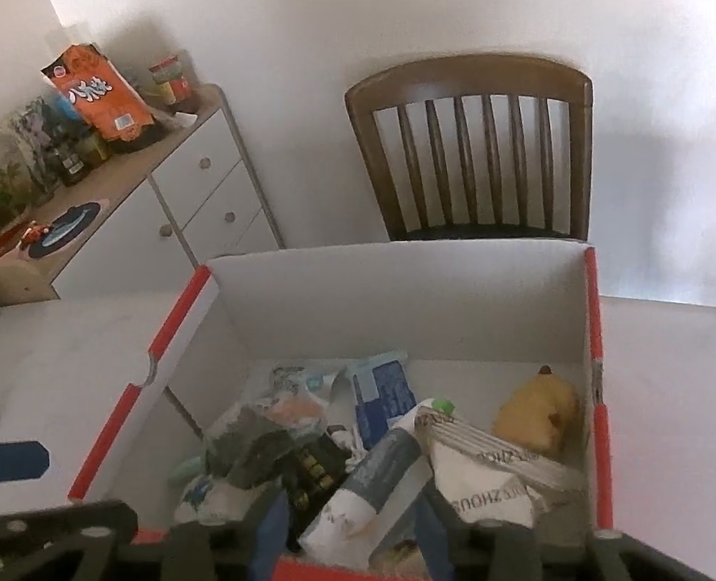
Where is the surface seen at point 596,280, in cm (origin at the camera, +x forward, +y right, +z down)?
(28.4, 13.5, -0.9)

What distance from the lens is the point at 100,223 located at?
769 mm

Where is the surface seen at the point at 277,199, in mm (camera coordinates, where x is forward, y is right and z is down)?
(1265, -192, -223)

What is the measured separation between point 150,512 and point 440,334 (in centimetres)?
24.0

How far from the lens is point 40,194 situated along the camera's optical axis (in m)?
0.912

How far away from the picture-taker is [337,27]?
94.4cm

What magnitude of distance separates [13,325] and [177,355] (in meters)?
0.479

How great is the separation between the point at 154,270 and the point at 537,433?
774mm

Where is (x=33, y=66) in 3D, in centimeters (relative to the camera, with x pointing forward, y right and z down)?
(96.4, -71.2, -53.7)

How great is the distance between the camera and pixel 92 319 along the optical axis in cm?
59.5

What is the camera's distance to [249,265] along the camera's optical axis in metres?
0.387

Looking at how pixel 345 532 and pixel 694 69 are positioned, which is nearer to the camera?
pixel 345 532

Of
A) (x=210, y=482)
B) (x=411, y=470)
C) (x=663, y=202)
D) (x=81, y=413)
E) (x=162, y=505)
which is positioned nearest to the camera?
(x=411, y=470)

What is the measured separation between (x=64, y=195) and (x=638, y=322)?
99.5 cm

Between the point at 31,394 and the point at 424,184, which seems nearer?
the point at 31,394

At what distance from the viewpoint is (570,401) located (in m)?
0.306

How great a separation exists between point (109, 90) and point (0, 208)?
0.972ft

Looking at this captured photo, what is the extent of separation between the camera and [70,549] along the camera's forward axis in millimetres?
73

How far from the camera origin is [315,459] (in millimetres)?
326

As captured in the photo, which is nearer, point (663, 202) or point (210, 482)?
point (210, 482)

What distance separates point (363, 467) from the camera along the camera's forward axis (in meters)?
0.263

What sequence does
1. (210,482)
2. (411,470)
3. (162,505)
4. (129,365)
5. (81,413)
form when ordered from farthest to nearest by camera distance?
(129,365)
(81,413)
(162,505)
(210,482)
(411,470)

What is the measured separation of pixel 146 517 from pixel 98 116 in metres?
0.894
